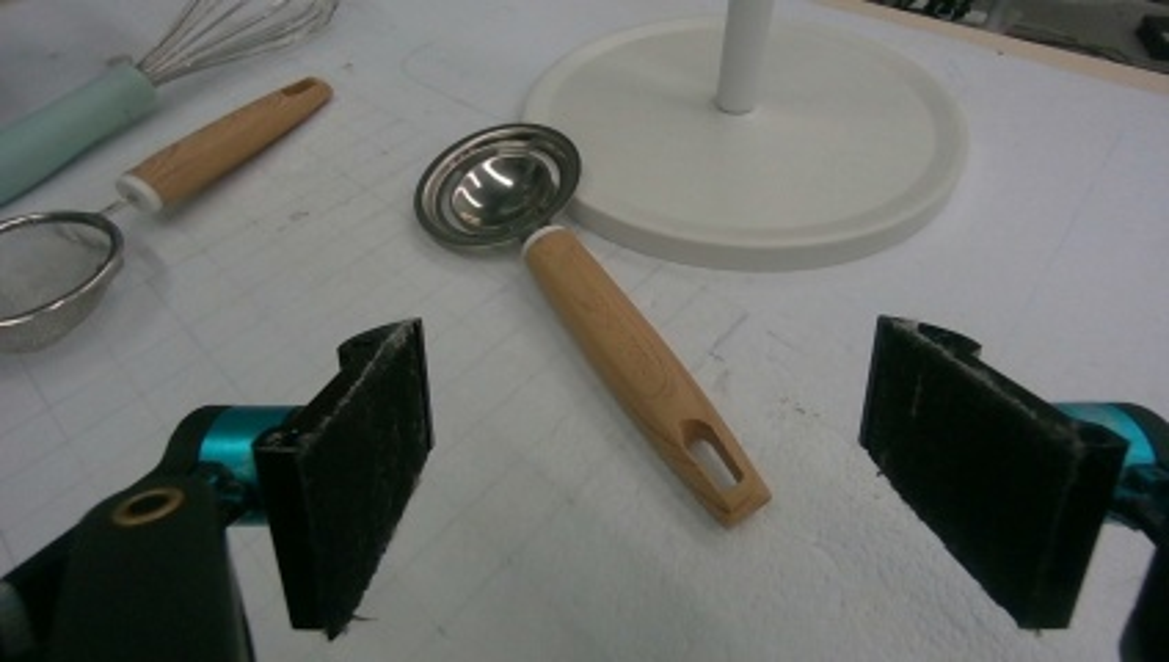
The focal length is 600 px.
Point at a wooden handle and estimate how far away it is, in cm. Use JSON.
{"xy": [646, 379], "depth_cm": 18.2}
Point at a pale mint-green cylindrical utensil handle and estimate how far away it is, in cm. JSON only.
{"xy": [103, 106], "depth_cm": 30.6}
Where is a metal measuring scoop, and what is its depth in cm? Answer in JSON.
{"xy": [497, 186], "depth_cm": 25.6}
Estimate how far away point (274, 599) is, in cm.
16.0
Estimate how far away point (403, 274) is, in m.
0.240
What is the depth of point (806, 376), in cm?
19.9
